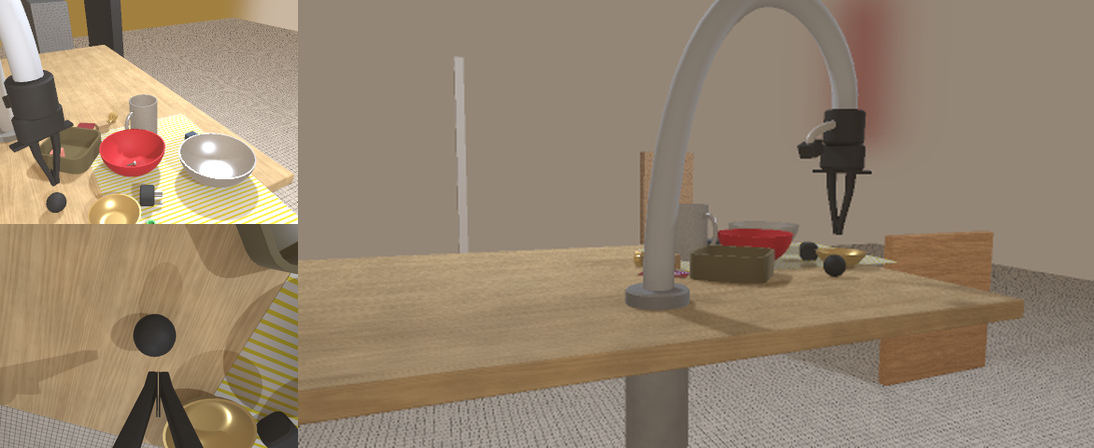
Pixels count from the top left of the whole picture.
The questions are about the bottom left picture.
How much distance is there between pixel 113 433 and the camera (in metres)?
0.28

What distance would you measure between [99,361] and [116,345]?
0.03m

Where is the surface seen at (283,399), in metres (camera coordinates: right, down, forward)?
(0.153, 0.072, 0.252)

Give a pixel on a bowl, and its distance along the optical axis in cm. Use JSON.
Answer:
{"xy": [217, 423], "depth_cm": 26.3}

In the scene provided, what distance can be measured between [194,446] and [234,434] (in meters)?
0.19

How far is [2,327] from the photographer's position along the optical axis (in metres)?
0.23

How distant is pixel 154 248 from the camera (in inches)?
7.70

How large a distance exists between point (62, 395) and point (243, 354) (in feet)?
0.69

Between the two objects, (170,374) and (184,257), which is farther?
(170,374)

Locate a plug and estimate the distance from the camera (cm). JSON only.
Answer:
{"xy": [278, 431], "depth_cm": 23.6}

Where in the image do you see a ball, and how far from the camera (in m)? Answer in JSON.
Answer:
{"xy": [154, 335], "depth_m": 0.186}

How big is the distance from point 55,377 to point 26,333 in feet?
0.19

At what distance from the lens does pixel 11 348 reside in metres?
0.24

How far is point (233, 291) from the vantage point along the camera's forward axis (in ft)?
0.68

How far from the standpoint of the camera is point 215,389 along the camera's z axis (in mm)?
251

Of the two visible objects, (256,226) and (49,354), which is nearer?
(256,226)

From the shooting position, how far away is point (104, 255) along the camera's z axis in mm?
199

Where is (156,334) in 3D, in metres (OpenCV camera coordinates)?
(0.006, -0.001, 0.186)

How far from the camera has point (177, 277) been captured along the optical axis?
205 mm

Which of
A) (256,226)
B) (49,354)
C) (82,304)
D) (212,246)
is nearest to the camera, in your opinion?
(256,226)
